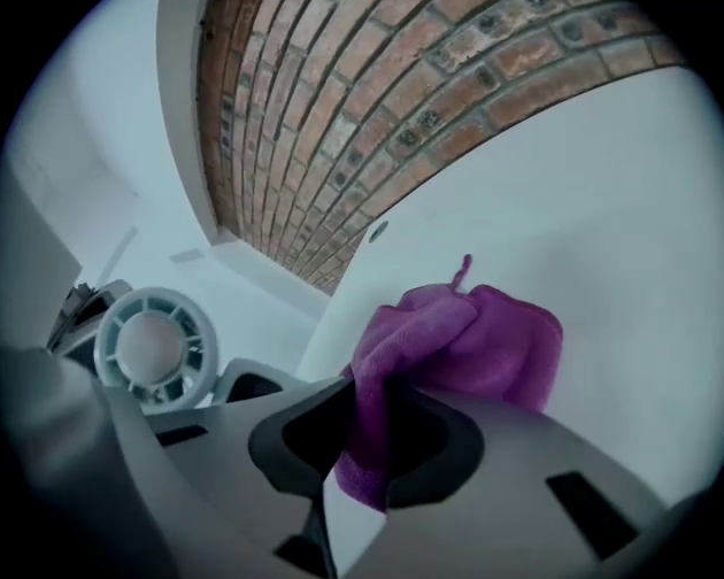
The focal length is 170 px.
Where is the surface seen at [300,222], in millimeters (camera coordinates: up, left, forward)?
(264, 242, 638)

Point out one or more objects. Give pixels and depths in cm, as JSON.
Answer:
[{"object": "purple cloth", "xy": [468, 338], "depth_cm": 10.2}]

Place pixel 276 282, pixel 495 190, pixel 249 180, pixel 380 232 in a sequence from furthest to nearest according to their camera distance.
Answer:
pixel 276 282 → pixel 249 180 → pixel 380 232 → pixel 495 190

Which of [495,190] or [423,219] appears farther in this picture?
[423,219]

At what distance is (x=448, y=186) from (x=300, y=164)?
1.298ft

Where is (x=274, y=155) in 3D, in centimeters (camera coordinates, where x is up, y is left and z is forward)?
(38.8, 25.7, 40.0)

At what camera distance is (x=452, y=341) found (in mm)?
103

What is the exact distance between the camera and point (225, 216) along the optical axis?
81.6 centimetres

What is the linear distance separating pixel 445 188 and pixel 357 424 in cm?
32.2

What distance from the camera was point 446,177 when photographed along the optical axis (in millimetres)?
259

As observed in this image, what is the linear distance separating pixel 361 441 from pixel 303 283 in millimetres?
1173

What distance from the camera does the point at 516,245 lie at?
103 millimetres

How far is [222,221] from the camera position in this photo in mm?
886

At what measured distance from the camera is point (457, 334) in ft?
0.338

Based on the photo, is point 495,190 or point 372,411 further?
point 495,190

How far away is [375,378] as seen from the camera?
0.095 metres

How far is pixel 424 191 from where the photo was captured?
30.5cm

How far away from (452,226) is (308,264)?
2.826ft
